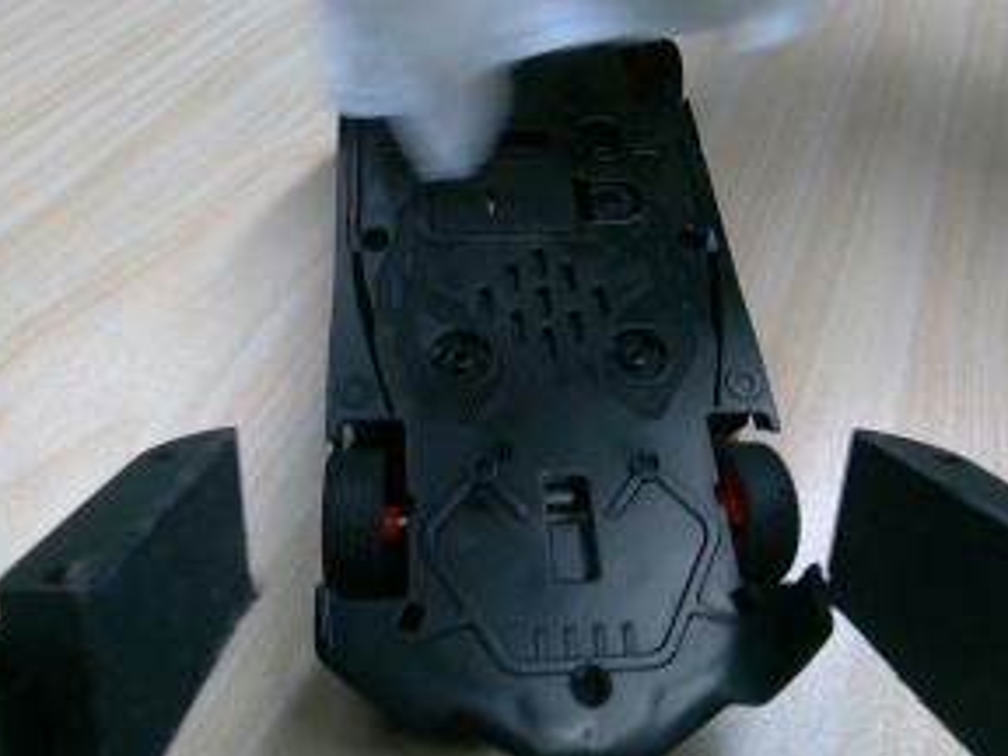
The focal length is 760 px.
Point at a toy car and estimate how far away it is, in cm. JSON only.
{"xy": [558, 603], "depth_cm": 8.8}
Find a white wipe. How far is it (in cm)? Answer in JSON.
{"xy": [425, 54], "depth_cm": 10.2}
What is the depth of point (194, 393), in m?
0.14
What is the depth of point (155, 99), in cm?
19.1
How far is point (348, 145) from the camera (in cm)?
12.5
